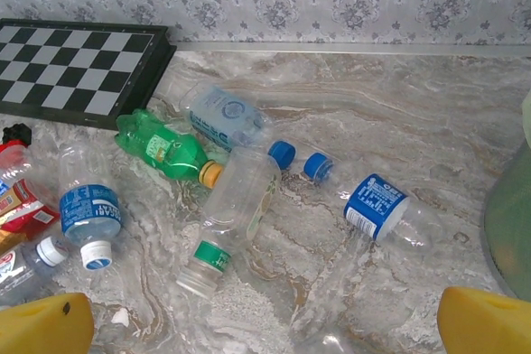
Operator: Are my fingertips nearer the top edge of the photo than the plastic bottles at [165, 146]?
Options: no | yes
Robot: no
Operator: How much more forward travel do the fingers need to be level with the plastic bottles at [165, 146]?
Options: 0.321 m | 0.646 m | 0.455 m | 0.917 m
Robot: 0.321 m
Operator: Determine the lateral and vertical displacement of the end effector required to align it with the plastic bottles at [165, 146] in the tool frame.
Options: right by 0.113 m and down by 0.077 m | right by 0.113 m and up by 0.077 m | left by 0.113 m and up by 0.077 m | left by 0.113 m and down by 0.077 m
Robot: left by 0.113 m and down by 0.077 m
